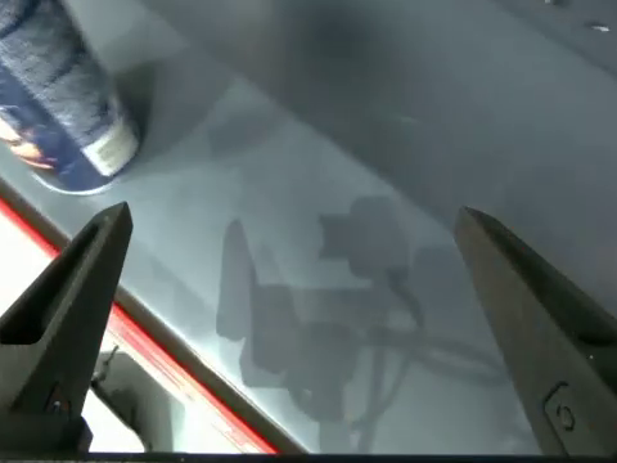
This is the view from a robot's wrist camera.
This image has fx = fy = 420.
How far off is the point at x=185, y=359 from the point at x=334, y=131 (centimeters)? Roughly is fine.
16 centimeters.

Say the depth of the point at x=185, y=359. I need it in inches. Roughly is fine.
9 inches.

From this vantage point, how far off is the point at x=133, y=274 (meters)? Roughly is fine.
0.23 meters.

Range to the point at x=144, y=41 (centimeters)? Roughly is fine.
27 centimeters.

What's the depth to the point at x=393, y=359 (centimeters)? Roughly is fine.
24 centimeters.

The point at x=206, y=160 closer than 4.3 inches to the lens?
Nope.

